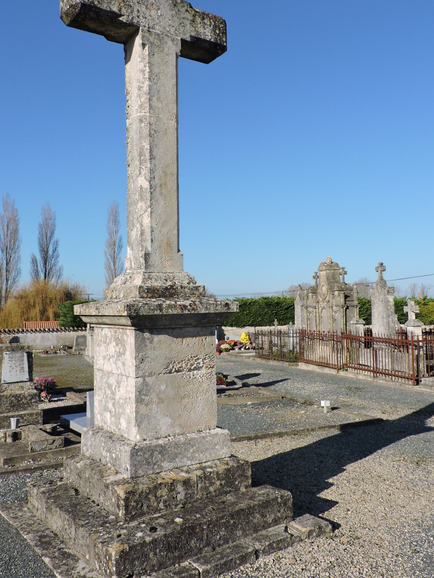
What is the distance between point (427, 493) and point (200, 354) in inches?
108

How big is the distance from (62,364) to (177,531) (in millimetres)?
14928

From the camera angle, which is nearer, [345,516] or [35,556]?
[35,556]

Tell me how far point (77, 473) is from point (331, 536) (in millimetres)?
1874

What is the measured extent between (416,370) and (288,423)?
5.28 meters

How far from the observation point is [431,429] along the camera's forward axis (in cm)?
715

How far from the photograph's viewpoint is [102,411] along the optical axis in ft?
11.5

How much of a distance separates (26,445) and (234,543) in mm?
3777

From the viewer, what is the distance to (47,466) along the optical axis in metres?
5.39

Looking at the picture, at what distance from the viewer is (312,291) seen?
53.8 feet

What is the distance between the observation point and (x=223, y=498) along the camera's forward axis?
3.29 m

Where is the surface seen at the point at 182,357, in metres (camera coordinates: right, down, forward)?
(-0.24, 0.47, 3.32)

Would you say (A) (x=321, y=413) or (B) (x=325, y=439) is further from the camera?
(A) (x=321, y=413)

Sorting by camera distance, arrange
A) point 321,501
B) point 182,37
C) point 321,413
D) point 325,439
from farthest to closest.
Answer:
point 321,413 → point 325,439 → point 321,501 → point 182,37

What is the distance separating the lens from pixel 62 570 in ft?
9.25

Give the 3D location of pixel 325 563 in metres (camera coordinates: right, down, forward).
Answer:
(0.69, 1.73, 3.09)

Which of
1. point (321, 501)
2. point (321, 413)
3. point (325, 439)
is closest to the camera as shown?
point (321, 501)

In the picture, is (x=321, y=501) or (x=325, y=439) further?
(x=325, y=439)

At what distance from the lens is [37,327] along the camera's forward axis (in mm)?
28042

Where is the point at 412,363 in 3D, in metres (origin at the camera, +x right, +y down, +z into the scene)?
(4.57, 1.74, 11.22)

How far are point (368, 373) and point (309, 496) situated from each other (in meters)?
8.68

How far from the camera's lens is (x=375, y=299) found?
15466mm

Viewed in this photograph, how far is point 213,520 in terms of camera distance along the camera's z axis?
3029mm
